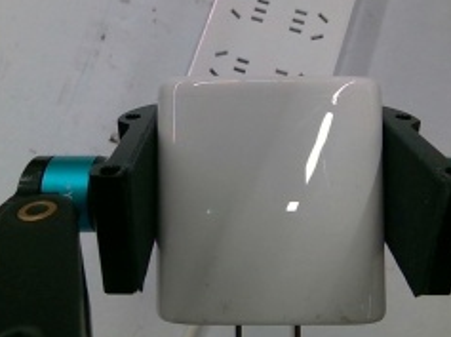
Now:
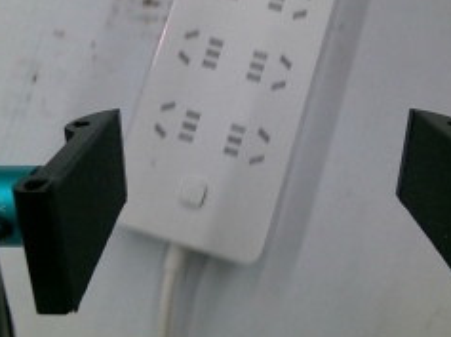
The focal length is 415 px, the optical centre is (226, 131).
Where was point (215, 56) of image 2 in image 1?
[262, 12]
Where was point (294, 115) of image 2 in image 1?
[330, 61]
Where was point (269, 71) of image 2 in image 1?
[308, 25]
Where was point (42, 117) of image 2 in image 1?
[108, 69]
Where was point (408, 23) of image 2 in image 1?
out of view
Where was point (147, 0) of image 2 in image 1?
out of view
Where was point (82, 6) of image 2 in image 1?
out of view
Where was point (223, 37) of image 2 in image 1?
out of view
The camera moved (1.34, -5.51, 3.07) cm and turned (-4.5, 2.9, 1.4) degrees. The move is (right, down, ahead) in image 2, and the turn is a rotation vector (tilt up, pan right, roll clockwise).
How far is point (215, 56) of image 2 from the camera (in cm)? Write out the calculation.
Match in image 1: (262, 12)
Lens distortion: small
Without the rotation = (262, 12) rotated by (4.5, -2.9, -1.4) degrees = (238, -24)
Parallax in y = -24 − 56 = -80 px
Pixels from centre = -24 − 131 = -155 px
Depth = (focal length × move down − pixels from centre × move ahead) ÷ parallax = (415 × (-5.51) − (-155) × 3.07) ÷ (-80) = (-2286.65 − (-475.85)) ÷ (-80) = -1810.8 ÷ (-80) = 22.6 cm
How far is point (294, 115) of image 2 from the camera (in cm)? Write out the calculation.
Match in image 1: (330, 61)
Lens distortion: small
Without the rotation = (330, 61) rotated by (4.5, -2.9, -1.4) degrees = (307, 26)
Parallax in y = 26 − 115 = -89 px
Pixels from centre = 26 − 131 = -105 px
Depth = (focal length × move down − pixels from centre × move ahead) ÷ parallax = (415 × (-5.51) − (-105) × 3.07) ÷ (-89) = (-2286.65 − (-322.35)) ÷ (-89) = -1964.3 ÷ (-89) = 22.1 cm
